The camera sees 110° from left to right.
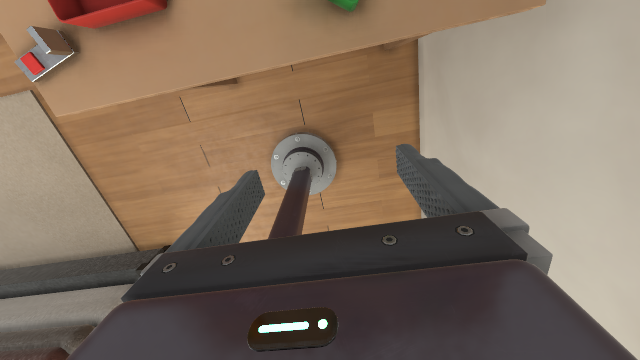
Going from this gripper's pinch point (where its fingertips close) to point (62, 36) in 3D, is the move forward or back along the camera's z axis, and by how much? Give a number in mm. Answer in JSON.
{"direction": "forward", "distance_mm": 184}

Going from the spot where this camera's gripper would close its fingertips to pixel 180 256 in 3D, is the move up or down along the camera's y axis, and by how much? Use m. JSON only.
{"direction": "down", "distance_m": 0.034}

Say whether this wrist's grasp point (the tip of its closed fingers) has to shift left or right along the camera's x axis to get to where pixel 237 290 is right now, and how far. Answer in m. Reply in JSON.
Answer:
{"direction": "left", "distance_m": 0.027}

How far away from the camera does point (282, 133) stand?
122.1 cm

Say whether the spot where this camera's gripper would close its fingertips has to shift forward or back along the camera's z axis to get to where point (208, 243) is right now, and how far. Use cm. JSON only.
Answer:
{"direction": "back", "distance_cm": 7.5}

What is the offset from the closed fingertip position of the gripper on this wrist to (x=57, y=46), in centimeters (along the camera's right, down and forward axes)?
(-41.5, -20.2, 17.1)

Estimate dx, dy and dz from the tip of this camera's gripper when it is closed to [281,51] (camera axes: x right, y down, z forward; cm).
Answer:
(-6.8, -20.2, 18.7)

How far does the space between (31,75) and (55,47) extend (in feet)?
0.337

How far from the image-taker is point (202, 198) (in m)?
1.415

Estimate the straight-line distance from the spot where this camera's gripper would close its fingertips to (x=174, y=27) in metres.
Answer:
0.380

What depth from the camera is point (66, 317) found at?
1.243 meters

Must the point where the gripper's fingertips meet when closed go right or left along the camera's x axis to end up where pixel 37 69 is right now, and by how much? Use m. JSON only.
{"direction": "left", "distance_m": 0.483}

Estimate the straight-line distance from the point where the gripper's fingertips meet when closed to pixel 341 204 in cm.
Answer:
121.9

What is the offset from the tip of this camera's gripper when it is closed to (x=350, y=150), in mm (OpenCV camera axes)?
(161, -154, 1058)

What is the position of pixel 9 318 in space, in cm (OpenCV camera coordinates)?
(-178.6, 79.7, 131.4)

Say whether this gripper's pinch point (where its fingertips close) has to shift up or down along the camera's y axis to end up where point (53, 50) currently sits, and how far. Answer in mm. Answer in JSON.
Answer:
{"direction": "up", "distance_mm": 191}

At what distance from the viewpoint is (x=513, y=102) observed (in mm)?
527

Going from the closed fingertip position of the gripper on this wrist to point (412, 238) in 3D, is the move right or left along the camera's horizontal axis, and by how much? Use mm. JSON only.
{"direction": "right", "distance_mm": 21}
